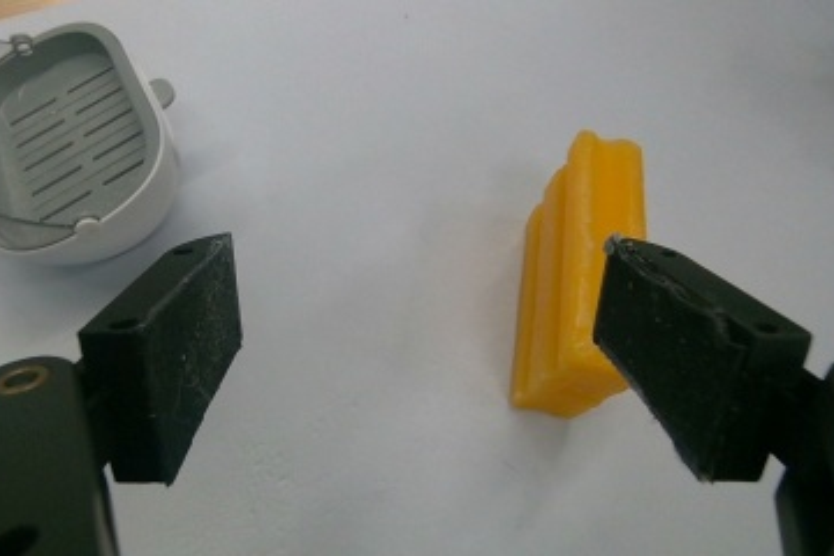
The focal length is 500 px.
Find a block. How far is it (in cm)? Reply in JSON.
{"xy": [573, 279], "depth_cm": 18.2}
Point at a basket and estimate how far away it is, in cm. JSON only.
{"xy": [52, 144], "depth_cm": 23.6}
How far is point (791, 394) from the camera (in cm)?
7.0
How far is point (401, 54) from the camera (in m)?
0.34
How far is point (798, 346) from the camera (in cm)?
6.9
